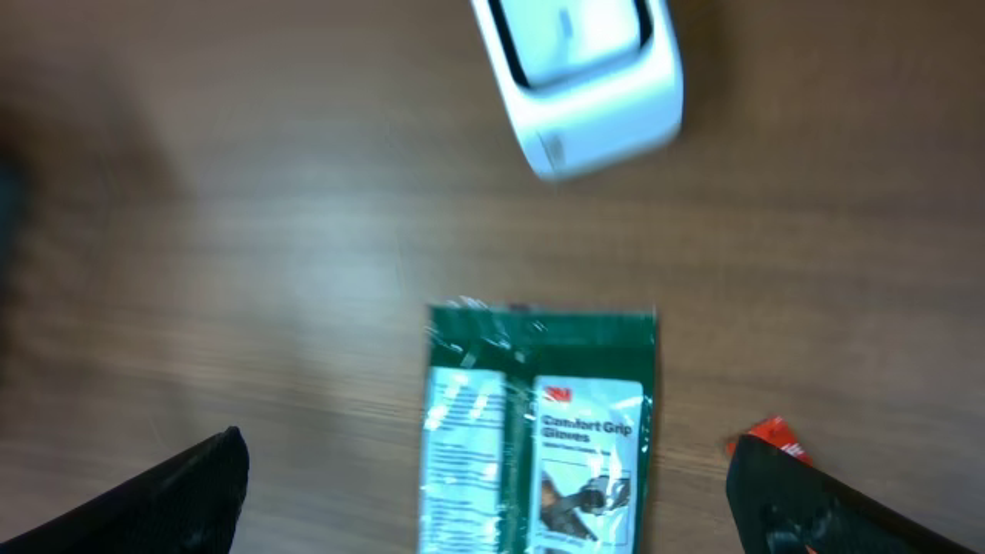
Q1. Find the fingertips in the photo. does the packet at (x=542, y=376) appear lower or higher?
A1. In the photo, the packet at (x=542, y=376) appears higher than the fingertips.

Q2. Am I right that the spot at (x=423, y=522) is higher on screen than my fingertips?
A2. No.

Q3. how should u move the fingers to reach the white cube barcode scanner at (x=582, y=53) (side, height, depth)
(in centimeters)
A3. 5 cm right, 7 cm up and 20 cm forward to get there.

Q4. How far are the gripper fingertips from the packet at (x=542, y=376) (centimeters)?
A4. Approximately 20 cm.

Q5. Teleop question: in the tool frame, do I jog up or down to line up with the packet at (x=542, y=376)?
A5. In gripper coordinates, the vertical direction toward the packet at (x=542, y=376) is down.

